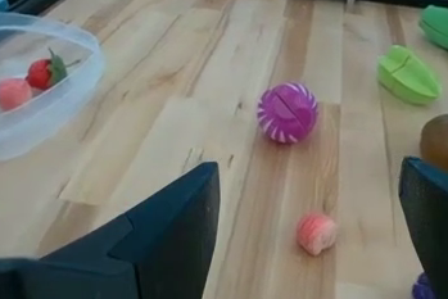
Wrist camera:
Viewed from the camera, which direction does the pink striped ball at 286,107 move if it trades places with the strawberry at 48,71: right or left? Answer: left
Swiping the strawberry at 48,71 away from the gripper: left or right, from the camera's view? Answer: left
